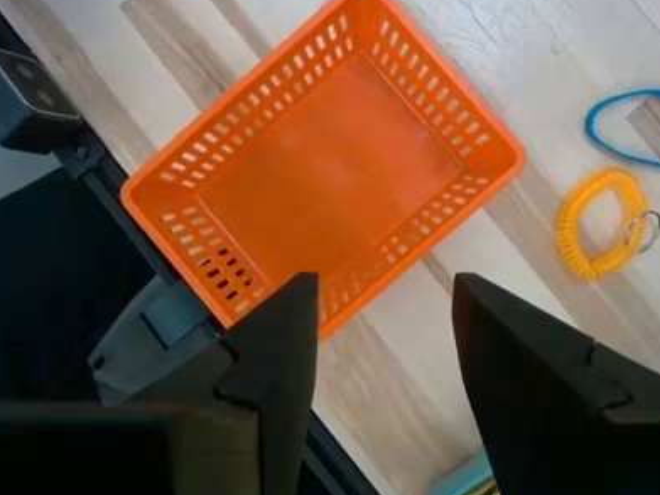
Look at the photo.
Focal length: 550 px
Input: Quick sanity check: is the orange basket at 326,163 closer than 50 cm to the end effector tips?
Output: Yes
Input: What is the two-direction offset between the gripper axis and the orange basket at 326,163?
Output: 1.6 cm left, 3.2 cm down
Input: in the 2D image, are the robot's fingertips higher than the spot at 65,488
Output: Yes
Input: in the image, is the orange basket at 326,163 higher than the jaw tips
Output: Yes
